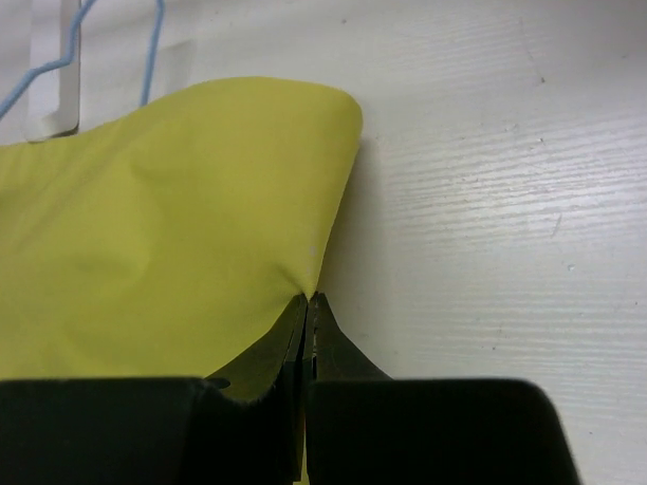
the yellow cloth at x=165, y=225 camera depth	9.0 in
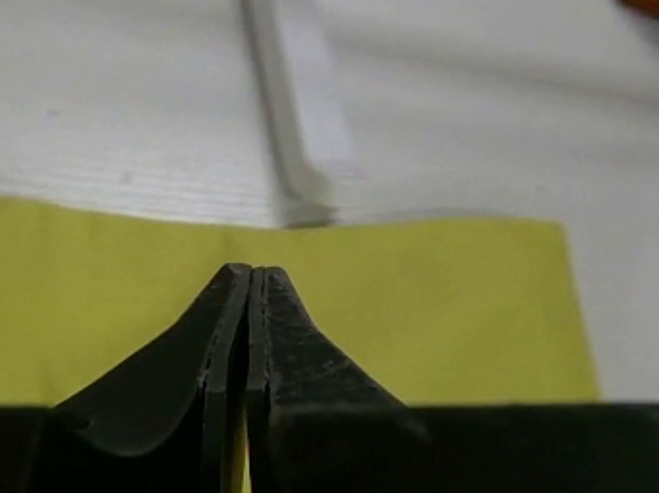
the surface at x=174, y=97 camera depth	13.4 in
